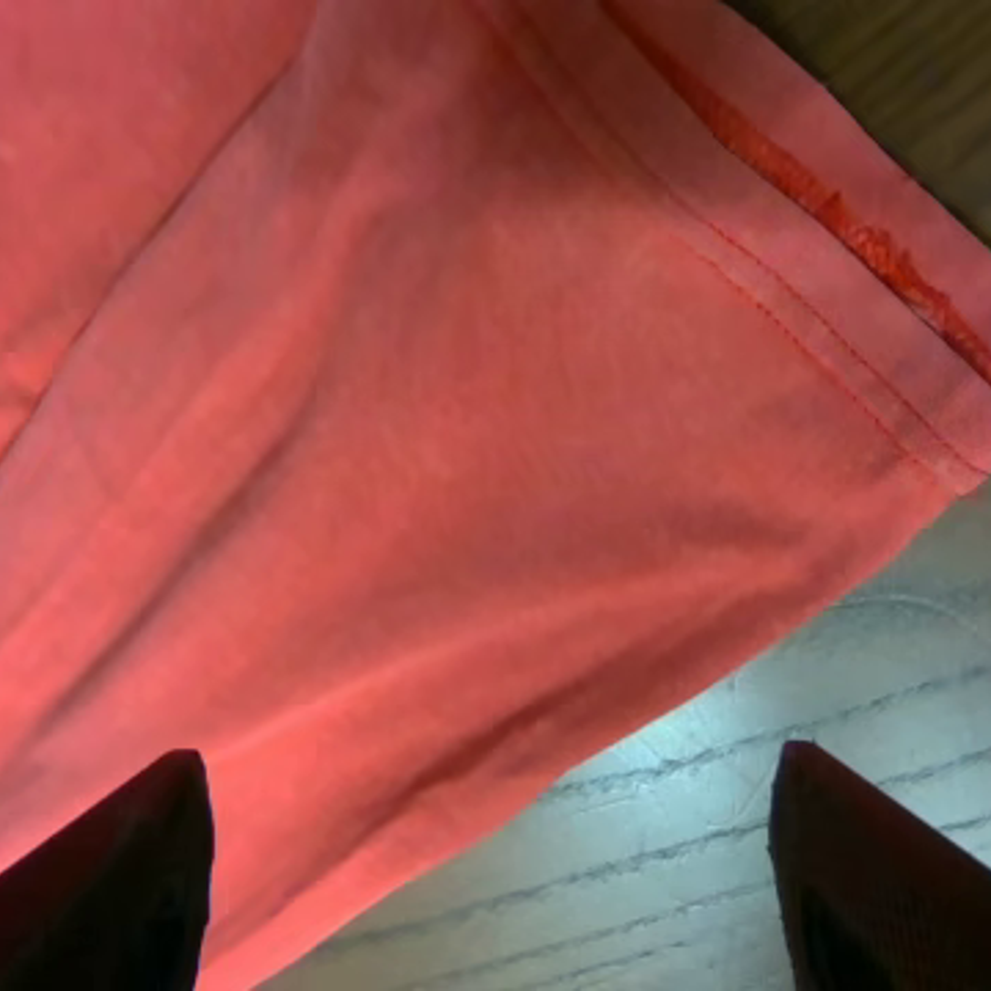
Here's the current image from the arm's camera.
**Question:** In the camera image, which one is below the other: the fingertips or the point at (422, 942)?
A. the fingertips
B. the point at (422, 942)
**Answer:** B.

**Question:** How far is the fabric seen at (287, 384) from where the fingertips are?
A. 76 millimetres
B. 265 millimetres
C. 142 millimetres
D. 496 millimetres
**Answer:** C.

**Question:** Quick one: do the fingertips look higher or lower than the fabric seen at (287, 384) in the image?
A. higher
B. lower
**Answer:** B.

